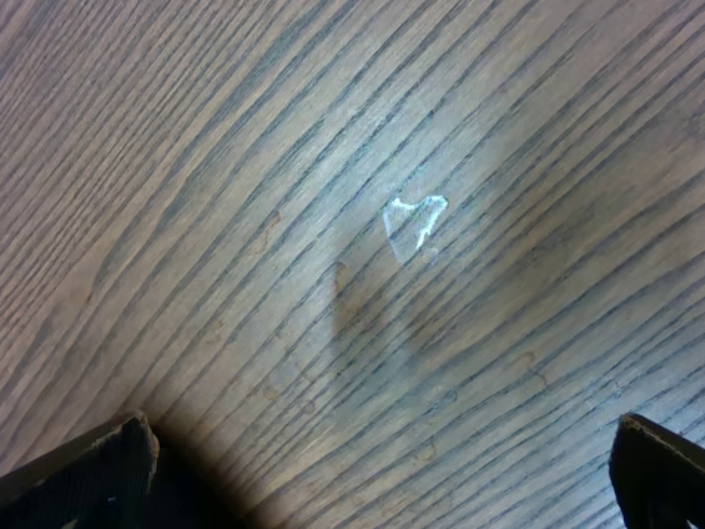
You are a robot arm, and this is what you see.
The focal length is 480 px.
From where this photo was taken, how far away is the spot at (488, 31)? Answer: 15.6 centimetres
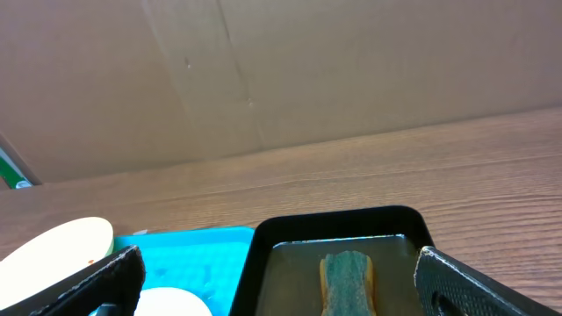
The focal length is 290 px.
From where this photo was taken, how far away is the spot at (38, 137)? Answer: 74.7 centimetres
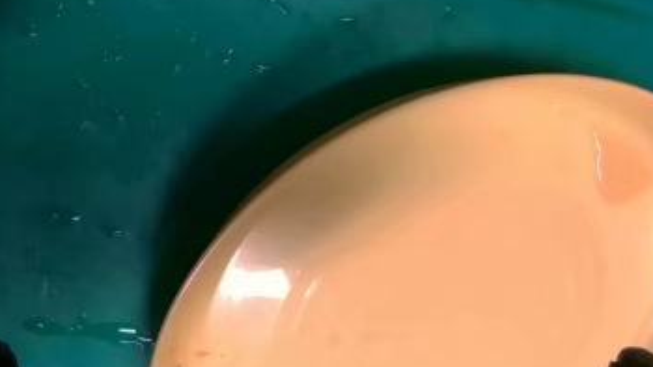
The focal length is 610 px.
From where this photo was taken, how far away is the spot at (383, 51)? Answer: 15.2 centimetres
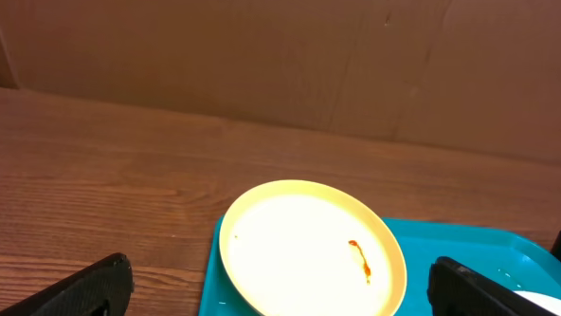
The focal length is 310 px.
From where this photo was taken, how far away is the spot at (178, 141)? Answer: 49.9 centimetres
